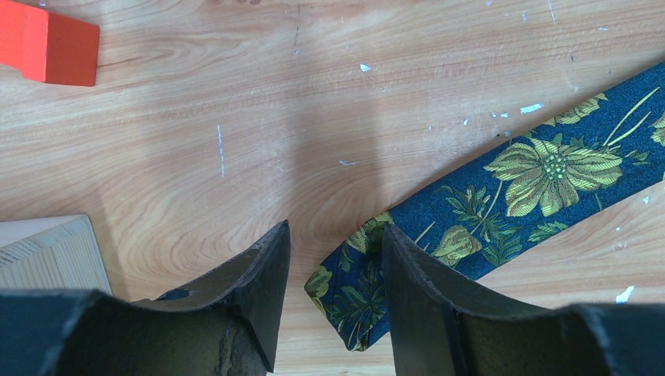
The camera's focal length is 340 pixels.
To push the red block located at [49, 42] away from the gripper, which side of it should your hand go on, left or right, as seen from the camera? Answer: right
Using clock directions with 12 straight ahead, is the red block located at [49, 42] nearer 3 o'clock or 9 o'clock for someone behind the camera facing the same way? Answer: 9 o'clock
